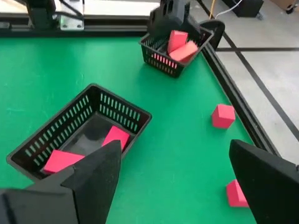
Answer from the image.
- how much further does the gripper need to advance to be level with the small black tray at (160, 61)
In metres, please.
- 0.32 m.
